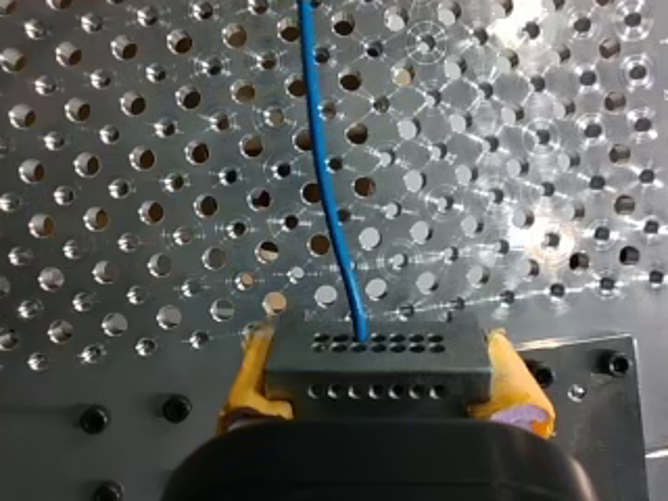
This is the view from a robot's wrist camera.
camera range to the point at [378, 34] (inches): 9
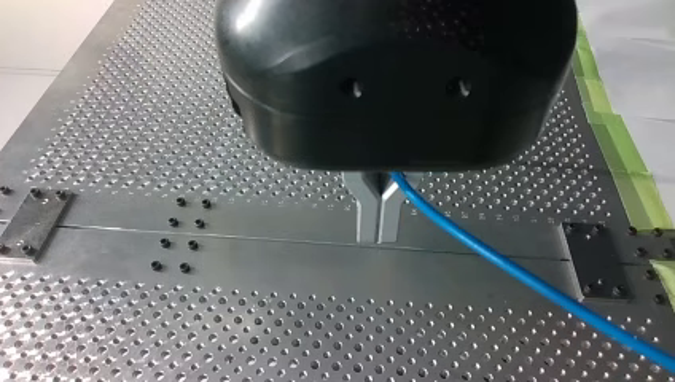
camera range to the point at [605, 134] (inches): 27
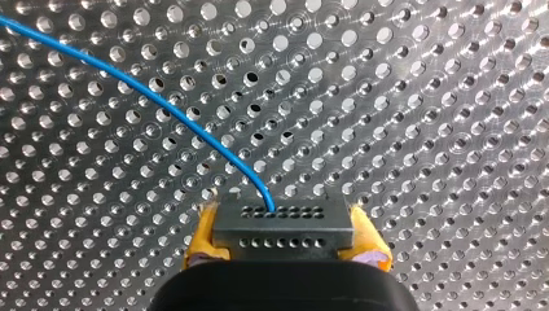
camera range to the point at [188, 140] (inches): 10
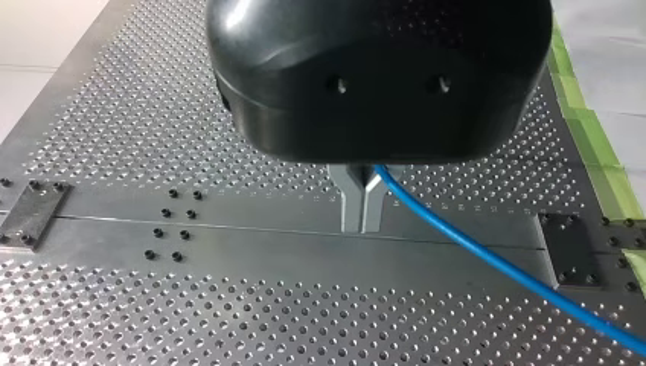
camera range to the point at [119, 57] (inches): 30
